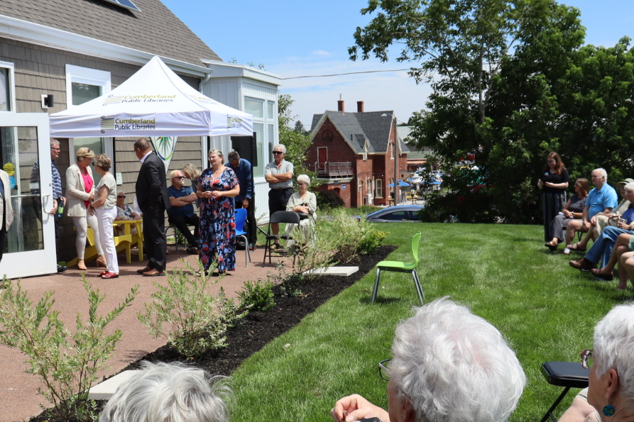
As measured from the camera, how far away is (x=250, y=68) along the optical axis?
1788 centimetres

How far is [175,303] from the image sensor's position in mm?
6546

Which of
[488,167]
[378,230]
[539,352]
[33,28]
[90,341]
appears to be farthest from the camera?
[488,167]

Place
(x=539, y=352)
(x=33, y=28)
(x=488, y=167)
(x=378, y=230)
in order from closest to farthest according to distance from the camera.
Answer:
(x=539, y=352) → (x=33, y=28) → (x=378, y=230) → (x=488, y=167)

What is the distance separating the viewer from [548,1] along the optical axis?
29793 mm

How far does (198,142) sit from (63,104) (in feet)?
17.0

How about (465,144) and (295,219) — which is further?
(465,144)

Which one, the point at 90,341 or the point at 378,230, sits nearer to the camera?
the point at 90,341

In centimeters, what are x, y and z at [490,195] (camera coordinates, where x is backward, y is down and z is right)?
(-2932, -53, 628)

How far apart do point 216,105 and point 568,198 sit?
22.1ft

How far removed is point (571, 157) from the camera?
28.1 m

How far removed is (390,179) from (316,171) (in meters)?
13.9

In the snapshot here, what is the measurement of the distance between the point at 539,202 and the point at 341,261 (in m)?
17.1

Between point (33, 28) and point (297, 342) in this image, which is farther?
point (33, 28)

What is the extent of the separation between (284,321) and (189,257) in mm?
5462

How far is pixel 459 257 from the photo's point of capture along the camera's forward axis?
1257cm

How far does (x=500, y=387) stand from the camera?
1901 mm

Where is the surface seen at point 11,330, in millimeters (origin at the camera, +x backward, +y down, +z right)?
(-4882, 761, -1958)

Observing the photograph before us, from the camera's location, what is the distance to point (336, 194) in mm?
60140

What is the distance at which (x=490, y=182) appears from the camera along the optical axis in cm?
2918

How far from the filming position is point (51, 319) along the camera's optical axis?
4.91m

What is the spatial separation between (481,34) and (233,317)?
25920 millimetres

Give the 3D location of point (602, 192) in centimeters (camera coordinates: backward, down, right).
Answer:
(-1246, -26, 434)
